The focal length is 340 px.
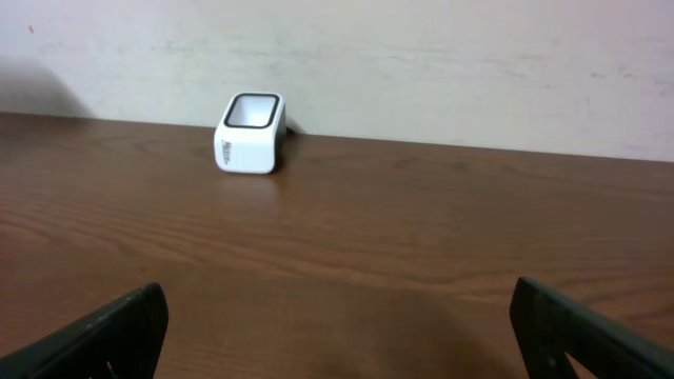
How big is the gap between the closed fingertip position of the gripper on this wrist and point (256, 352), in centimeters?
19.7

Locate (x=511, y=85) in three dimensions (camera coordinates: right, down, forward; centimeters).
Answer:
(27.2, -15.7, 52.0)

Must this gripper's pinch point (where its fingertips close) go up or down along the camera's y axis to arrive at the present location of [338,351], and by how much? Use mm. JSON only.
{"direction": "down", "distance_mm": 90}

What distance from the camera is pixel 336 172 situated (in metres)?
0.503

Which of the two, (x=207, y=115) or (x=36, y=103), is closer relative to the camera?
(x=207, y=115)

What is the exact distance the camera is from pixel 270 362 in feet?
0.830

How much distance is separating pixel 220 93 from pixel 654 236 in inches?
25.58

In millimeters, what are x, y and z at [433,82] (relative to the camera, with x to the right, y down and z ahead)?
(157, -167, 540)

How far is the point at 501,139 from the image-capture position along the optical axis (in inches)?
22.24

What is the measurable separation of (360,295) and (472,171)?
0.293m

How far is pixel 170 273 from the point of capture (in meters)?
0.330

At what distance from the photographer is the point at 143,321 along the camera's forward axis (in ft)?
0.265

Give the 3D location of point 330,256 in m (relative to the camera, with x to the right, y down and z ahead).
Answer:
(-0.004, 0.070, 0.352)

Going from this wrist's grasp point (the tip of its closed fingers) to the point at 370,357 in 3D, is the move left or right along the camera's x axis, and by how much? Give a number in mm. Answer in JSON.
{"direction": "right", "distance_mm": 27}

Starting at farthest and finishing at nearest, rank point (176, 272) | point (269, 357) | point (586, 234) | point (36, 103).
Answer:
1. point (36, 103)
2. point (586, 234)
3. point (176, 272)
4. point (269, 357)

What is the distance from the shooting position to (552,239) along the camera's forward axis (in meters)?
0.371

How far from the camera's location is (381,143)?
1.938 ft

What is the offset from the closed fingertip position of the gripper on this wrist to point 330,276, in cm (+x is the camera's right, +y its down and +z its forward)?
(-0.3, 5.0, 23.2)

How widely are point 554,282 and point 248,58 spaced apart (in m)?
0.534

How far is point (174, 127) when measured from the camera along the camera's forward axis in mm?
651

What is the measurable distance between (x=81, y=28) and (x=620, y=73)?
880 millimetres

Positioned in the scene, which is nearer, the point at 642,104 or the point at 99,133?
the point at 642,104

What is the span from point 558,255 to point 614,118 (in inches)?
12.31

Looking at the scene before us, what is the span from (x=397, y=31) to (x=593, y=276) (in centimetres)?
40.3

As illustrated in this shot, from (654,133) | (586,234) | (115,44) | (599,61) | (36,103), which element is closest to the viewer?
(586,234)

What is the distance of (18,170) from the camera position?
20.05 inches

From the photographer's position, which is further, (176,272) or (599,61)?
(599,61)
